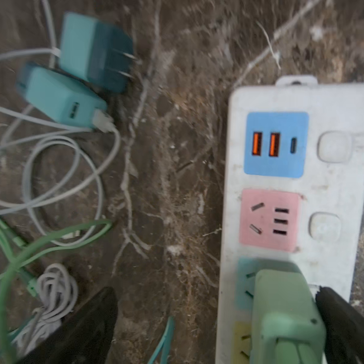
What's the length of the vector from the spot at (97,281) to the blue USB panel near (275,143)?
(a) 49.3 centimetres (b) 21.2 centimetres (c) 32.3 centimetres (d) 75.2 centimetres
b

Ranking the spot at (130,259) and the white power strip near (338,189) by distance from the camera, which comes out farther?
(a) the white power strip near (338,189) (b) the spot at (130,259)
b

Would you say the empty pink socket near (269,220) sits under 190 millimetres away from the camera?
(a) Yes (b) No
a

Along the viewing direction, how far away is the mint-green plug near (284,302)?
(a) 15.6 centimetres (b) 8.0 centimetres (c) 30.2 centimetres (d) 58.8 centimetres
b

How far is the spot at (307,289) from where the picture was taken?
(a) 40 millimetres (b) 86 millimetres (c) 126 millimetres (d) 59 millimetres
b

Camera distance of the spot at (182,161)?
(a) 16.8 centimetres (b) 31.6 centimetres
a

